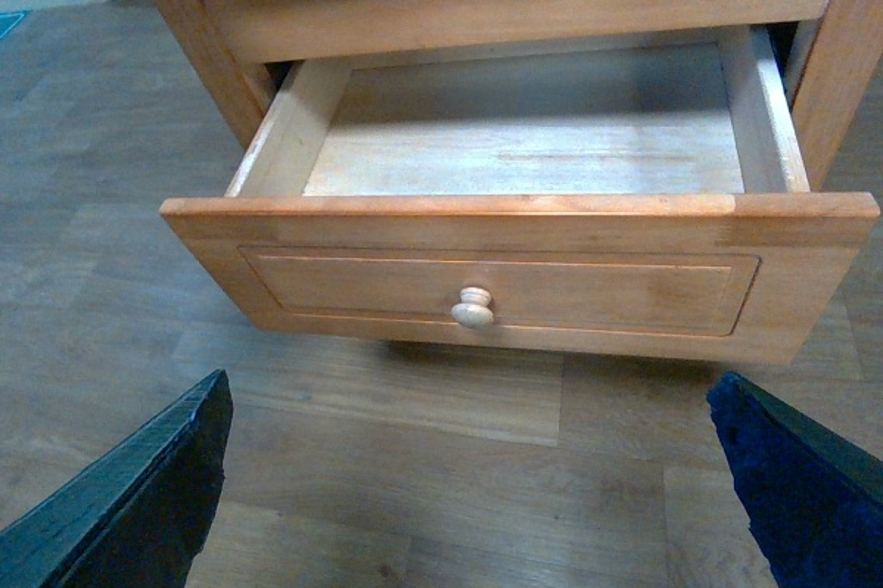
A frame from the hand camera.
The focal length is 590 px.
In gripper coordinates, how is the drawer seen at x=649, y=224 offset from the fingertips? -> 10.5 cm to the right, 5.8 cm down, 17.4 cm forward
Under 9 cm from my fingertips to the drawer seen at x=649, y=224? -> no
